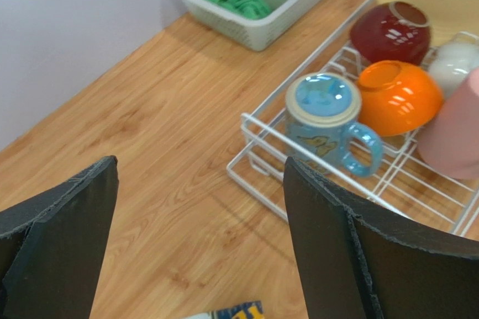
Q: For someone facing the lens head-on, which arm, right or left, could reach the cup without crossing their body?
A: Left.
Q: Which way, right or left, should you tell someone standing behind the camera and facing the same way to turn so the cup is straight ahead?
A: Right.
Q: The light-blue mug should sit in the middle of the final image. Adding canvas is not allowed, only trimming: which side, right or left?
A: Left.
Q: Suppose the left side of the image were blacked out. Would the light-blue mug be hidden?
A: No.
